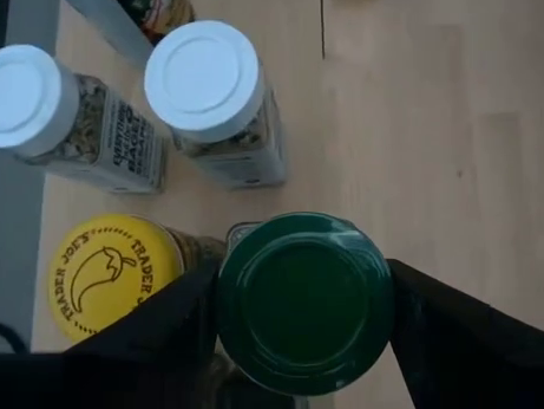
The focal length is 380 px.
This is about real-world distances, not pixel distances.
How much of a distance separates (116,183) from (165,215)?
4.2 centimetres

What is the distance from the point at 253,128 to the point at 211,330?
9.2 centimetres

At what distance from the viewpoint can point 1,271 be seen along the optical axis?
1266 mm

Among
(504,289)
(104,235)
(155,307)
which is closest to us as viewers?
(155,307)

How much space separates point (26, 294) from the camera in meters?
1.239

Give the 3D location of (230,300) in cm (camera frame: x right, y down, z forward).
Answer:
(-1.0, 2.3, 9.0)

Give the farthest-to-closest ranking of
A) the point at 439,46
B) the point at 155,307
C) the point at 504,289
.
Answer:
1. the point at 439,46
2. the point at 504,289
3. the point at 155,307

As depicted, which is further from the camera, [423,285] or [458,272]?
[458,272]

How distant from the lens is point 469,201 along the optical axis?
367mm

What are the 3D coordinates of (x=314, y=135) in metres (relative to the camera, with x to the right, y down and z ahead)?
(0.027, -0.044, 0.246)

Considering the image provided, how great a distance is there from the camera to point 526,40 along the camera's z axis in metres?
0.386

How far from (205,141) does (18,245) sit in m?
1.408

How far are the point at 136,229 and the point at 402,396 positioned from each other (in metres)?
0.317

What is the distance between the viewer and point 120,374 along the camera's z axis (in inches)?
1.76

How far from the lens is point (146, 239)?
136 mm

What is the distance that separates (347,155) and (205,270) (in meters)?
0.318

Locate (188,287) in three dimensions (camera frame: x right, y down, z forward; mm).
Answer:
(-19, 18, 84)

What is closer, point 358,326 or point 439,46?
point 358,326

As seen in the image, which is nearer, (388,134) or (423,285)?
(423,285)

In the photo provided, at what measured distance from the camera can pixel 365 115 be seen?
1.301 ft

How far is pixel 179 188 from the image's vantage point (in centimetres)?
25.1

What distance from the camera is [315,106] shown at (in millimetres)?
249

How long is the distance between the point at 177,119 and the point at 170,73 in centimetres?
1.8
